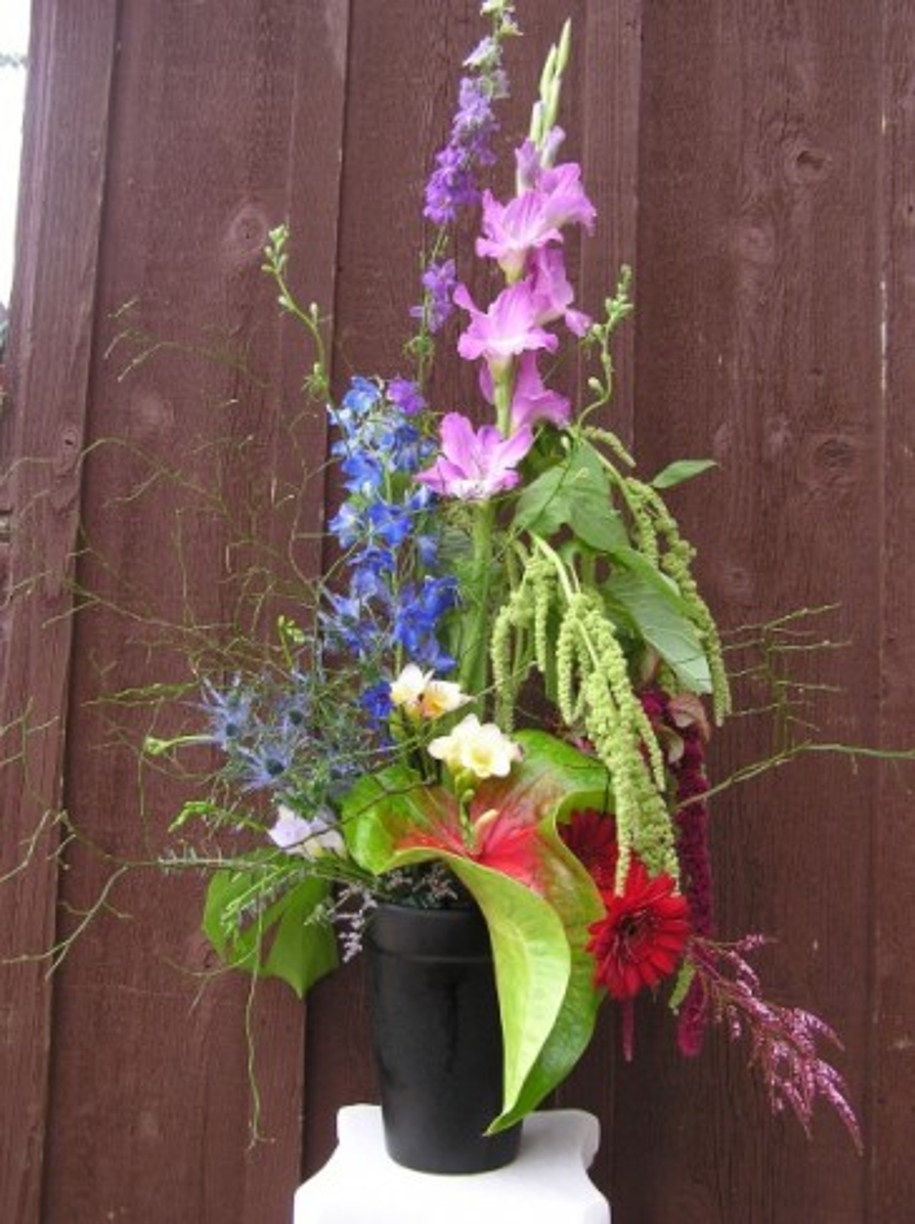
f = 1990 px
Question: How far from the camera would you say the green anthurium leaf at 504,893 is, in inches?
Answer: 55.5 in

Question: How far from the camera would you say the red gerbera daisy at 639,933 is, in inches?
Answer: 55.1 in

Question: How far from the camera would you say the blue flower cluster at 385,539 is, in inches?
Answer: 61.1 in

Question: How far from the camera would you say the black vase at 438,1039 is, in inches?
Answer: 59.2 in

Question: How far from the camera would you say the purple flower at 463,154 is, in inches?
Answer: 64.1 in

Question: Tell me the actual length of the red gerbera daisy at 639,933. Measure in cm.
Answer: 9.3 cm

